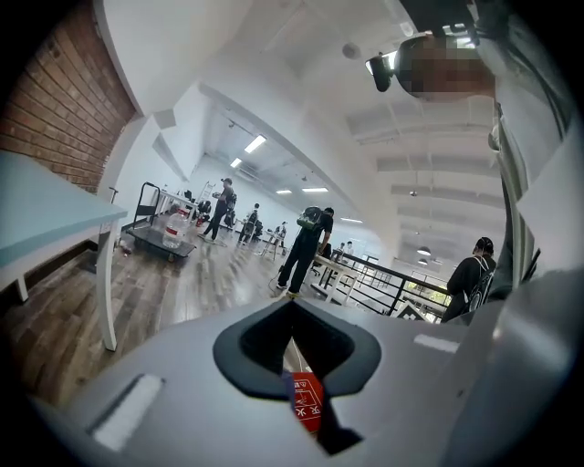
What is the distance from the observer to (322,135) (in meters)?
2.215

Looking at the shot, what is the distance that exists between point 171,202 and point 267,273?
15.109 feet

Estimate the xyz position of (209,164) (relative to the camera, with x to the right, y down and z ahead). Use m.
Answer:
(-3.780, -3.059, 5.363)

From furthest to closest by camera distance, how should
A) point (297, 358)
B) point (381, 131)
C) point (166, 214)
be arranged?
point (166, 214), point (381, 131), point (297, 358)

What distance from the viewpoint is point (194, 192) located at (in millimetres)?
5365

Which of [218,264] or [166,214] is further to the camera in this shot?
[166,214]

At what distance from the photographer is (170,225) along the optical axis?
1.437m

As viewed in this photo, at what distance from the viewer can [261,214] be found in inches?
232.07

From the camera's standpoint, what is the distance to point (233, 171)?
230.72 inches

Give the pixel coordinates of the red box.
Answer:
(307, 403)

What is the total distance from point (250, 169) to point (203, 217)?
9.996 feet

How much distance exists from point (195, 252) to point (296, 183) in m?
4.885

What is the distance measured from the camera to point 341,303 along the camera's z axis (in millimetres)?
2500

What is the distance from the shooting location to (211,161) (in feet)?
17.599

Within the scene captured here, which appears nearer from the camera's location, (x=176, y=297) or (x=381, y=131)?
(x=176, y=297)

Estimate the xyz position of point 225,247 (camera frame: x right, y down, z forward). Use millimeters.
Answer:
(-1792, 431, 3484)

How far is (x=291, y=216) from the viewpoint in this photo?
5.976 m

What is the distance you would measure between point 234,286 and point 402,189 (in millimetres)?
5690
